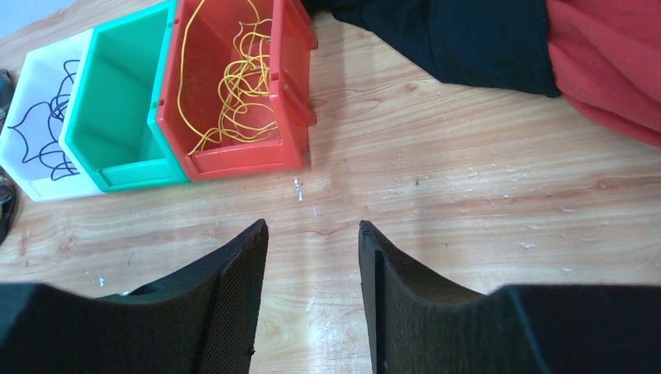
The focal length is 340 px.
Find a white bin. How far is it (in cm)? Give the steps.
Location: (47, 173)
Endpoints: (43, 48), (52, 200)
Apparent size = sqrt((52 - 43)^2 + (200 - 48)^2) = 152 px
Physical size: about 18.7 cm
Depth = focal length * physical size / apparent size = 340 * 18.7 / 152 = 41.8 cm
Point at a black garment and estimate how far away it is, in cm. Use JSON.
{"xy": [475, 40], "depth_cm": 23.7}
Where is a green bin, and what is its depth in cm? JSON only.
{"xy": [115, 140], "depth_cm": 37.3}
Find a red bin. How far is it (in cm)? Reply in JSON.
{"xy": [232, 157], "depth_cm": 29.6}
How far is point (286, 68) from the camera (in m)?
0.267
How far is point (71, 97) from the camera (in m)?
0.349
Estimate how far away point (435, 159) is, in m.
0.273
